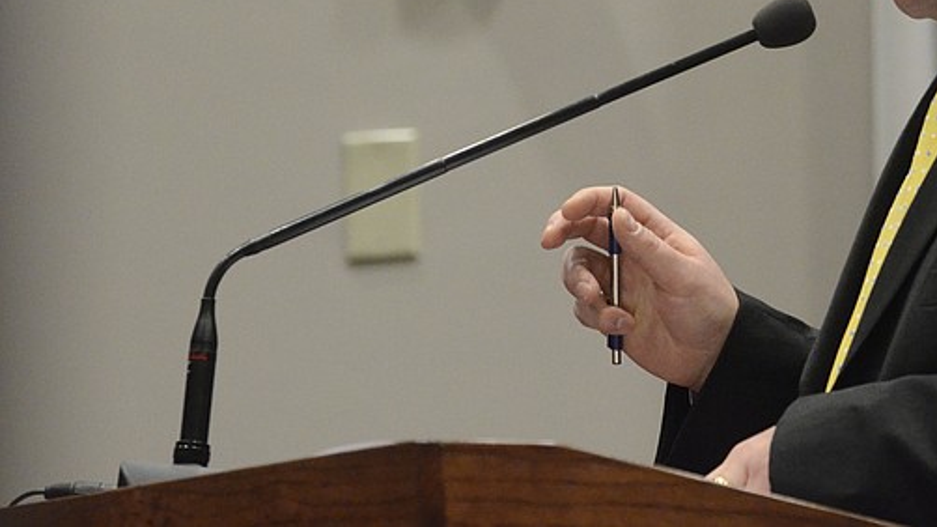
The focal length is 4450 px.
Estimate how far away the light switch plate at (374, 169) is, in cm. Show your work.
Edges: (379, 129), (384, 264)
True size ~ 21.4 cm
Apparent size = sqrt((384 - 379)**2 + (264 - 129)**2) = 135 px
Distance from the camera = focal length * true size / apparent size = 4450 * 21.4 / 135 = 705.4 cm
